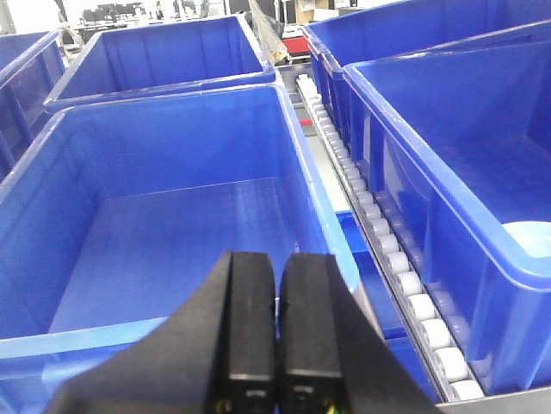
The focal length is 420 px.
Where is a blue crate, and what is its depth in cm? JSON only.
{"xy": [188, 56], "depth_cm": 105.1}
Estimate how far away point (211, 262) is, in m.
0.548
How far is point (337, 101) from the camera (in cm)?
75.4
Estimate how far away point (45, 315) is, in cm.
47.4
